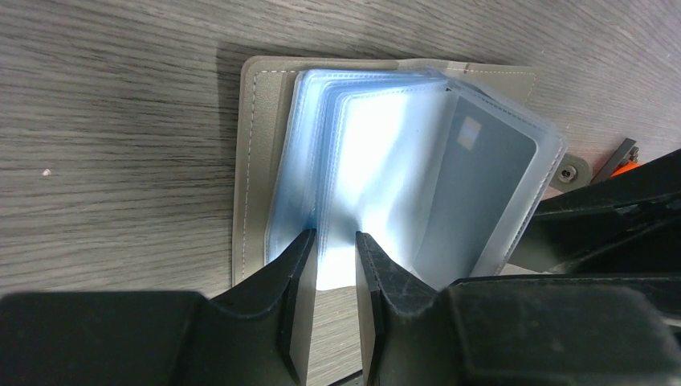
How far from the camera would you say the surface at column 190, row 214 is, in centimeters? It's 11.8 cm away.
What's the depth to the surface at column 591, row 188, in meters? I'd say 0.137 m.
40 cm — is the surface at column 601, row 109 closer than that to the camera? Yes.
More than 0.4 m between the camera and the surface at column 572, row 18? No.
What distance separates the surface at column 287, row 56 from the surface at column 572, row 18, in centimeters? Approximately 17.6 cm.
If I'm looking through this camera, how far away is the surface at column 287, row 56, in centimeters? Around 10.8 cm.
